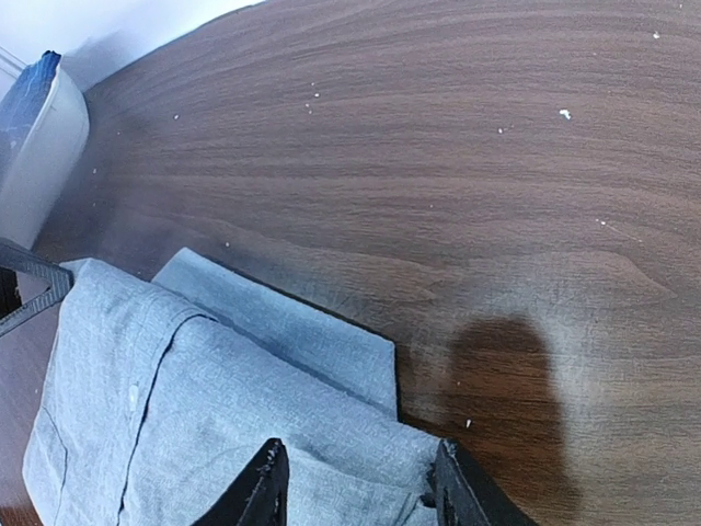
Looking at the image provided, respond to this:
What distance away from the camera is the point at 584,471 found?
0.320 feet

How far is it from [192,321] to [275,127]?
12.5cm

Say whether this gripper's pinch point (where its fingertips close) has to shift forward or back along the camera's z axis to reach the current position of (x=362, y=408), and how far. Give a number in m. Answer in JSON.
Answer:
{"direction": "forward", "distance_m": 0.025}

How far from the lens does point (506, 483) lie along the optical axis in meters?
0.11

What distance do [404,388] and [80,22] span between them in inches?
23.90

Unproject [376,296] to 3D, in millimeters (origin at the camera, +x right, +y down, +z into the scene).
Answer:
(8, 14, 151)

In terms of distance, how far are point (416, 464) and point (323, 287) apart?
0.09 metres

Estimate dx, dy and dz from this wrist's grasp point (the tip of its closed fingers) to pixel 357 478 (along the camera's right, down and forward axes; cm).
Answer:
(-0.1, 1.3, 1.1)

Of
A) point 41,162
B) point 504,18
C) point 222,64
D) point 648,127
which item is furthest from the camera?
point 41,162

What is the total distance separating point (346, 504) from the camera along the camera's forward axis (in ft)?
0.34

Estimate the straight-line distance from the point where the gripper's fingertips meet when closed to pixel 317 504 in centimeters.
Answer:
3.3

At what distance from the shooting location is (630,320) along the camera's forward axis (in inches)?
4.20

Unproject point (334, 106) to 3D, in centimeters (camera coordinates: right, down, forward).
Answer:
(-1.2, -8.5, 19.4)

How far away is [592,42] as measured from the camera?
5.58 inches

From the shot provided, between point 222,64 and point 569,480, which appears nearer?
point 569,480

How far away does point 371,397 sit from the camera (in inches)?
5.24

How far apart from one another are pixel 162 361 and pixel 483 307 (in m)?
0.13

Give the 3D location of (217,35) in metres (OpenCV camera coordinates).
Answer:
(-0.133, -0.216, 0.295)

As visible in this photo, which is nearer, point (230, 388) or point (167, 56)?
point (230, 388)

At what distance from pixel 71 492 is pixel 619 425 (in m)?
0.28

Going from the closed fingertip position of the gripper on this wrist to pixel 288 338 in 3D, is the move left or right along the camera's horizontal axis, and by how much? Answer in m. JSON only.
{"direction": "left", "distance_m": 0.031}

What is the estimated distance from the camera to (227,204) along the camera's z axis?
8.05 inches

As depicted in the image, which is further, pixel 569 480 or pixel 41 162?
pixel 41 162

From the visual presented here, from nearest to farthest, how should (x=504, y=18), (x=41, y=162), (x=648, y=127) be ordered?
(x=648, y=127) < (x=504, y=18) < (x=41, y=162)

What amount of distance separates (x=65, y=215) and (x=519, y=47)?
17.64 inches

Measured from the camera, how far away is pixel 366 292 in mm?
153

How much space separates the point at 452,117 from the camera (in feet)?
0.53
